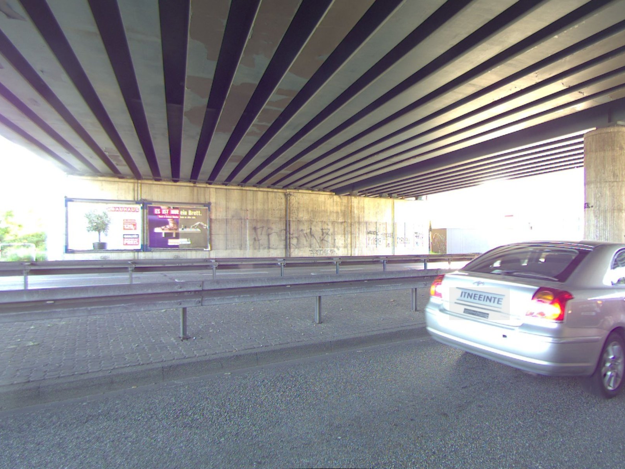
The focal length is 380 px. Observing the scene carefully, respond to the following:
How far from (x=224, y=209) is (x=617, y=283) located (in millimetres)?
23767

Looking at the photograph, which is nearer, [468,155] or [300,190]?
[468,155]

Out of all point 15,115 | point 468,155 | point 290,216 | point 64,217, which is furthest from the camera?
point 290,216

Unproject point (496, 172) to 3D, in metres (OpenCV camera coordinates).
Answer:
(11.31, -3.69, 23.10)

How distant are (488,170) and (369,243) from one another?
11.4 m

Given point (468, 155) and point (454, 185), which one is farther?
point (454, 185)

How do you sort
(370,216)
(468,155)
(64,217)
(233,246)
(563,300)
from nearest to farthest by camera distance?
(563,300) < (468,155) < (64,217) < (233,246) < (370,216)

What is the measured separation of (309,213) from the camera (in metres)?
28.6

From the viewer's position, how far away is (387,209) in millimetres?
31969

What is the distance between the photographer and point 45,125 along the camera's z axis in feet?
50.2

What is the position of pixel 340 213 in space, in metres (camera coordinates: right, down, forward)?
(2.16, -1.55, 29.82)

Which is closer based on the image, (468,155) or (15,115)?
(15,115)

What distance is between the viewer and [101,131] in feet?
47.4

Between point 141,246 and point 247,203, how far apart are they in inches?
276

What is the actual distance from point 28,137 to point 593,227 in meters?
21.6

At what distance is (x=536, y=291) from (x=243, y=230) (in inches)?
940

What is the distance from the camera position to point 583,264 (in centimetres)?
359

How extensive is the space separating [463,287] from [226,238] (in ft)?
75.7

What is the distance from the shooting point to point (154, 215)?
23.7 m

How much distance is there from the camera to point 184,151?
57.3 ft

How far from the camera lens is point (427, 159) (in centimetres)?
2158

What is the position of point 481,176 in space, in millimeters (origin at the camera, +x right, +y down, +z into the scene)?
(11421, -3742, 25385)

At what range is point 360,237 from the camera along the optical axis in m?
30.7
